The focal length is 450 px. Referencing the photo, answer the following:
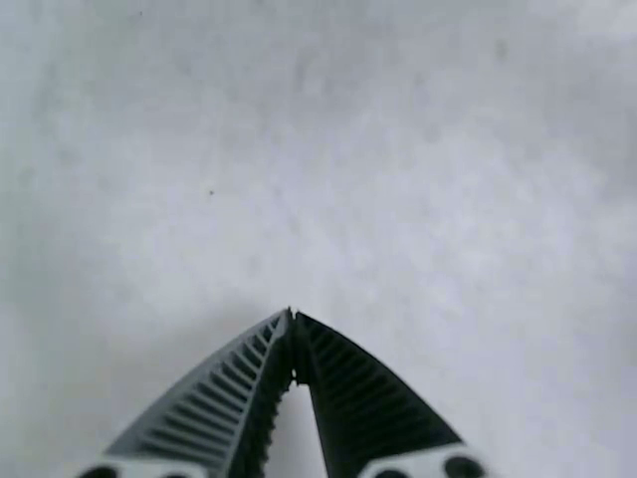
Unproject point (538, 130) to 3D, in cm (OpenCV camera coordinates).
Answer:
(7.0, -3.1, 13.7)

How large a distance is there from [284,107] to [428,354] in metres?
0.088

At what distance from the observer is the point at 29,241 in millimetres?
148

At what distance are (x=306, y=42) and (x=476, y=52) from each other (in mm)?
53

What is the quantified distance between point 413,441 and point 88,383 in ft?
0.343

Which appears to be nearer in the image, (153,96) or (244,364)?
(244,364)

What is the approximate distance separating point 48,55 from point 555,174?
0.551ft

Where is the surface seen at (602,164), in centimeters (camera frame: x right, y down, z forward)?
(8.8, -2.0, 13.5)

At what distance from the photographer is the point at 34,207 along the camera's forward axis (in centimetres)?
14.8

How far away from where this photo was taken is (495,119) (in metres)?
0.138

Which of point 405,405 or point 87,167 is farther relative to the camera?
point 87,167

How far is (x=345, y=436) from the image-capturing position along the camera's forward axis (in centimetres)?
9.0

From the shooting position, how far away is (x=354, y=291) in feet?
0.451

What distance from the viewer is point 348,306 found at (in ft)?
0.450

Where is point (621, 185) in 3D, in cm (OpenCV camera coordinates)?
(9.3, -1.4, 13.4)

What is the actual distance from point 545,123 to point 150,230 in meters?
0.126

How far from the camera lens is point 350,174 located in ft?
0.460

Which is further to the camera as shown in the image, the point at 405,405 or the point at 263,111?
the point at 263,111

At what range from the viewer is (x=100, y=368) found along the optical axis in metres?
0.142

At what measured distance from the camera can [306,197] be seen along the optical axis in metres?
0.141

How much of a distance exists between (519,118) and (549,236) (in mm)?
37
